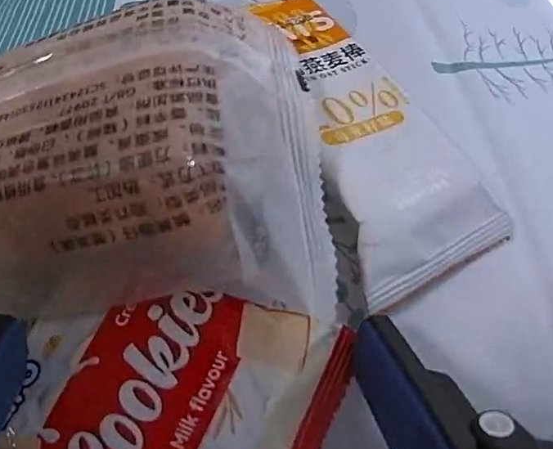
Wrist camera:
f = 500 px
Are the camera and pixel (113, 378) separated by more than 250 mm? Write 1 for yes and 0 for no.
0
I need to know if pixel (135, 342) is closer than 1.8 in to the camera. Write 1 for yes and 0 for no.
0
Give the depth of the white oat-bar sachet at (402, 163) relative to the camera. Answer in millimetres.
About 139 mm
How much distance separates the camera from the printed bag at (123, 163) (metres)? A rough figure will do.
About 0.10 m
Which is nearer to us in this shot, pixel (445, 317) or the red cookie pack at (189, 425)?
The red cookie pack at (189, 425)
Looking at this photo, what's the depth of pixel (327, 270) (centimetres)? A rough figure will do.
About 12 cm
